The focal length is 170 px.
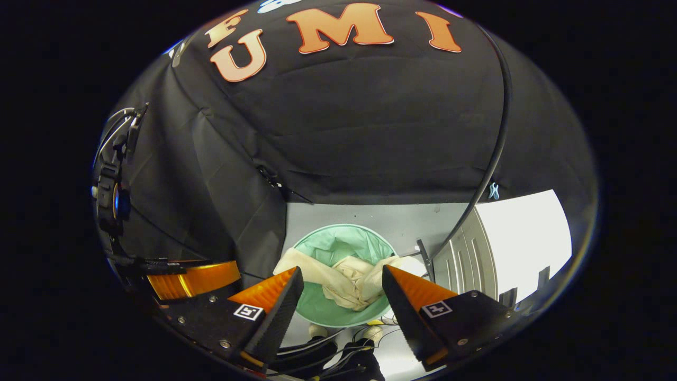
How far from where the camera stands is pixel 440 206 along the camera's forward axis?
1.118 meters

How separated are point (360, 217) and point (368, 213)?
0.229 ft

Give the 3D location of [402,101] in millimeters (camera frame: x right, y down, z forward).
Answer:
(257, -413, 572)

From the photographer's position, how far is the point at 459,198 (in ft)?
3.344

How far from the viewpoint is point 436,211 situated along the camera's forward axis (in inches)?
43.54

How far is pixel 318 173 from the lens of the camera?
1007 mm

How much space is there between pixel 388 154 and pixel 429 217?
0.663 metres

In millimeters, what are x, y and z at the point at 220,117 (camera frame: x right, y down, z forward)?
(-631, -451, 665)

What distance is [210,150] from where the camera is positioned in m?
0.686

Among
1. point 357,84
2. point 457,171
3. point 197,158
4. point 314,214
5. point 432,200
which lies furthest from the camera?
point 314,214

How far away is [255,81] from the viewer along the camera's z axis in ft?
1.735

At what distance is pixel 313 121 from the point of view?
711 millimetres

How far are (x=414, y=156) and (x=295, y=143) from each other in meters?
0.622

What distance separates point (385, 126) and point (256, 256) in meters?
1.226

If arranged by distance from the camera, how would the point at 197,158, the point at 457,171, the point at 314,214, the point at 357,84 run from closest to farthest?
1. the point at 357,84
2. the point at 197,158
3. the point at 457,171
4. the point at 314,214

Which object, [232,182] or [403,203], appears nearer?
[232,182]

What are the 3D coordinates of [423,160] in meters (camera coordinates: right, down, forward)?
(0.450, -0.183, 0.813)

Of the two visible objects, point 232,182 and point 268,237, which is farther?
point 268,237

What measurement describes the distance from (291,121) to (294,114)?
4.4 centimetres

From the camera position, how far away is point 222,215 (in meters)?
0.805

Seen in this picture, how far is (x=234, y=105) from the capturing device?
645 millimetres

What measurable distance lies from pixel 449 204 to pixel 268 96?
4.568ft

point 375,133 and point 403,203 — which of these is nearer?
point 375,133
